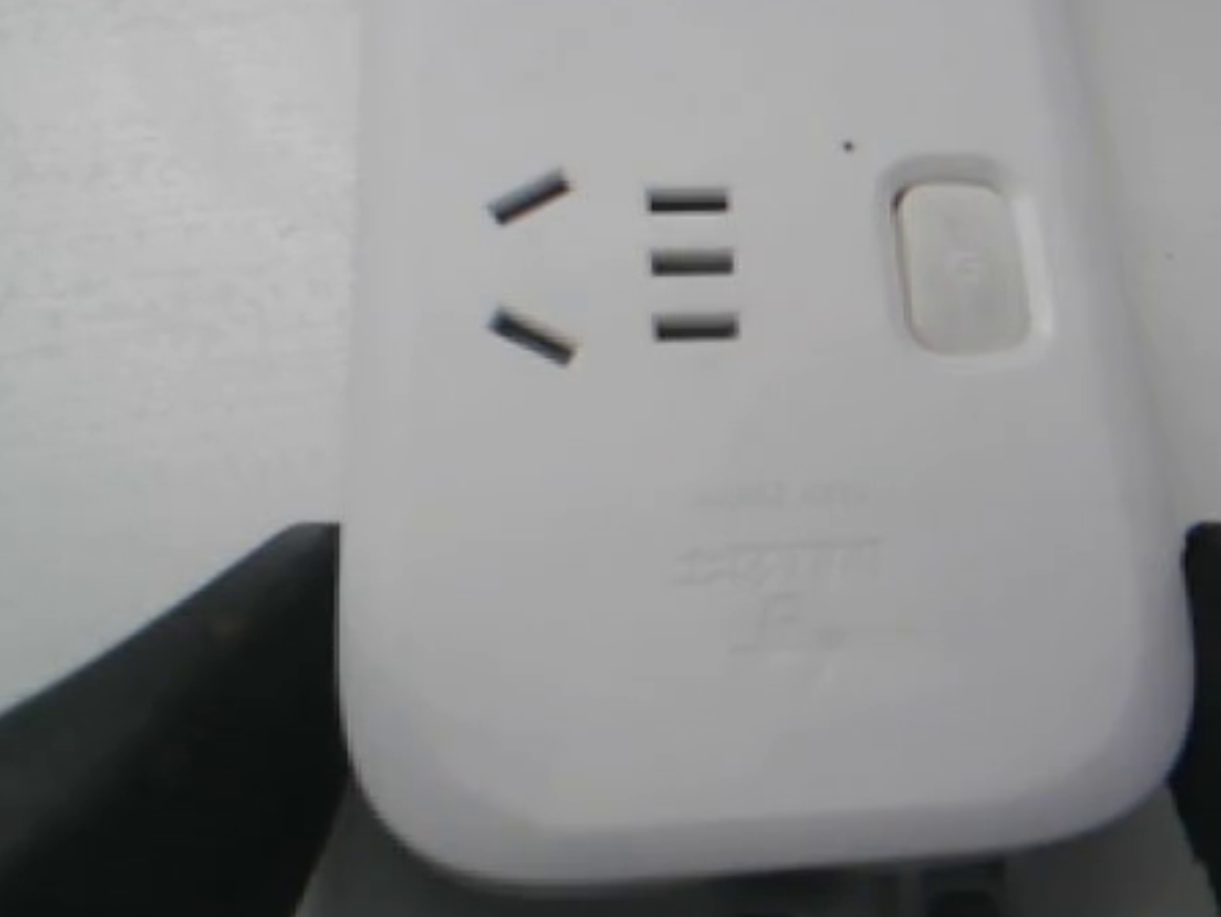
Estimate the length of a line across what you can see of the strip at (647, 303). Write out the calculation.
Actual size ~ 7.1 cm
Opposite edges: (362, 303), (1121, 303)
Size in the image = 1121 - 362 = 759 px
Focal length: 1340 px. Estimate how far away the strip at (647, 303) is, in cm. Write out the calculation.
Depth = focal length * actual size / size in the image = 1340 * 7.1 / 759 = 12.5 cm
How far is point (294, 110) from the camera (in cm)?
15.3
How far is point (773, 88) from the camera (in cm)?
13.2
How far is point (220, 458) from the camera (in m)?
0.14
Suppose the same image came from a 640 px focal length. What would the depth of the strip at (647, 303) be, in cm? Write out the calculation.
Depth = focal length * actual size / size in the image = 640 * 7.1 / 759 = 6.0 cm
